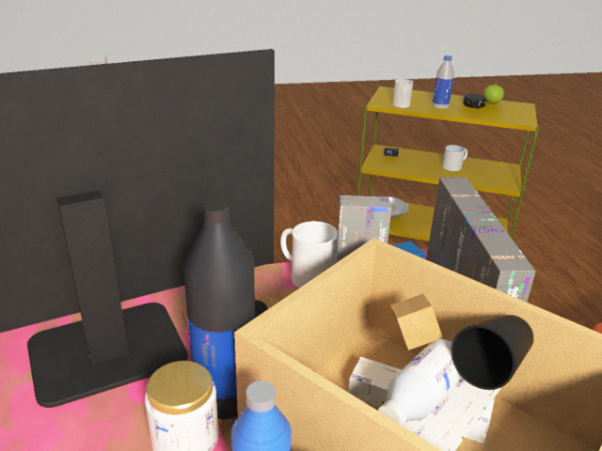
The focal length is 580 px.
> Now determine: the jar at <182, 408> or the monitor at <123, 203>, which is farther from the camera?
monitor
> pixel <427, 165> vs pixel <3, 171>, which is further away
pixel <427, 165>
> distance from camera to the bottle at <218, 300>? Answer in metres. Number only.
0.691
> I want to know how far the monitor at <123, 203> is from pixel <108, 427>. Answer in metres. Number only.
0.304
> Camera-to-pixel <129, 261> range? Answer in metres. Number only.
0.843
> Tell me the distance between the camera and pixel <108, 427>. Answer in metres. Number only.
0.777
> camera to pixel <77, 271> distance pls
Answer in metres. Number only.
0.782
> please estimate depth for pixel <496, 188>
Answer in metres. Number only.
2.214
